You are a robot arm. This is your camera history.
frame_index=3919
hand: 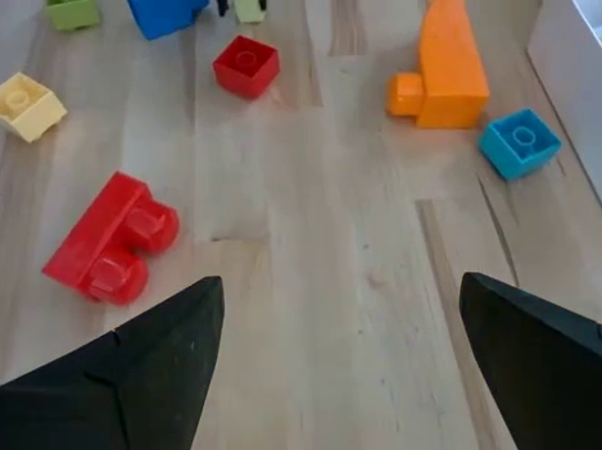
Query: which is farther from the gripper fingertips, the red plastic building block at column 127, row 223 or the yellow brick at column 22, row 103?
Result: yellow brick
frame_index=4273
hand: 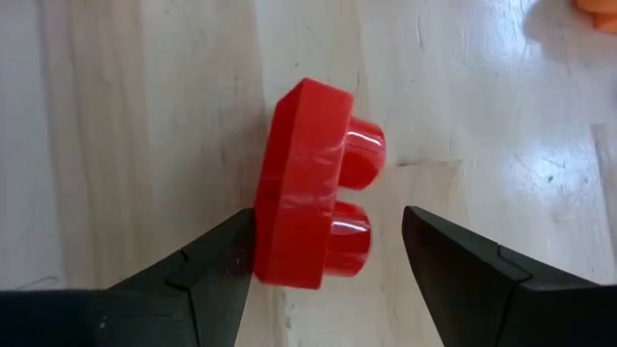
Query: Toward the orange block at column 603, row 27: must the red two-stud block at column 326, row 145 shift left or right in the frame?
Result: right
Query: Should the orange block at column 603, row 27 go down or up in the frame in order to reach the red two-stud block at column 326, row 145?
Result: down
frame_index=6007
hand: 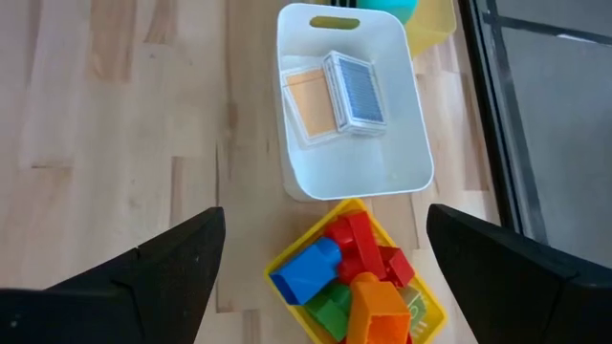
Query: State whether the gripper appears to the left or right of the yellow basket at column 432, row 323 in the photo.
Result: left
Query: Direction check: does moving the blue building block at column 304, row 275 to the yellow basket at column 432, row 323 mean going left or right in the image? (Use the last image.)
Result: right
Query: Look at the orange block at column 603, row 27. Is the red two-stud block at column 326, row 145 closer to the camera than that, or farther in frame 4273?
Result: closer
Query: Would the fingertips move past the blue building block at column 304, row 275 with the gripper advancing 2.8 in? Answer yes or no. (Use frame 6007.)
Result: no
